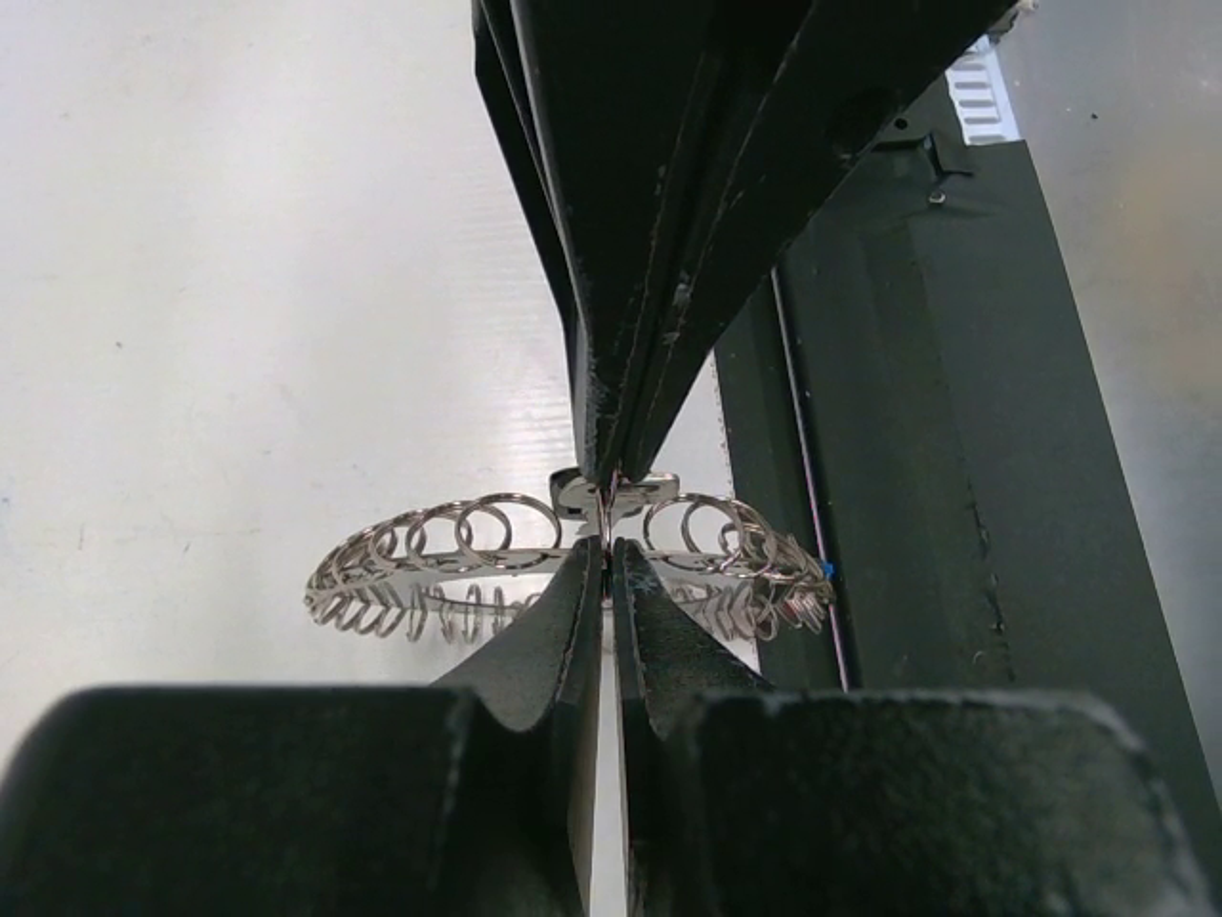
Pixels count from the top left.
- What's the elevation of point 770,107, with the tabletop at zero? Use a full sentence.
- Measured up from the tabletop, point 770,107 is at 23.3 centimeters.
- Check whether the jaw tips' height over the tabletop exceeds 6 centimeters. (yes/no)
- Yes
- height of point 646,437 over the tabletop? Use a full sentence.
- Point 646,437 is 17.2 centimeters above the tabletop.
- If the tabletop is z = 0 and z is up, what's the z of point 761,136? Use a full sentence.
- Relative to the tabletop, the height of point 761,136 is 22.9 centimeters.
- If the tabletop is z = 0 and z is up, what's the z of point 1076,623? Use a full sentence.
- Relative to the tabletop, the height of point 1076,623 is 0.0 centimeters.
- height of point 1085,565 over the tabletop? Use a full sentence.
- Point 1085,565 is 0.0 centimeters above the tabletop.
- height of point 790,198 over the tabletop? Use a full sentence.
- Measured up from the tabletop, point 790,198 is at 22.1 centimeters.
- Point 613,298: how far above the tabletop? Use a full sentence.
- Relative to the tabletop, the height of point 613,298 is 20.5 centimeters.
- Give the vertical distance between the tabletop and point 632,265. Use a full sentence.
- Relative to the tabletop, the height of point 632,265 is 21.1 centimeters.
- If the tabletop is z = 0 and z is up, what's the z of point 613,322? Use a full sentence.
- Relative to the tabletop, the height of point 613,322 is 20.1 centimeters.
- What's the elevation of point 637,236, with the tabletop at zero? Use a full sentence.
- Relative to the tabletop, the height of point 637,236 is 21.6 centimeters.
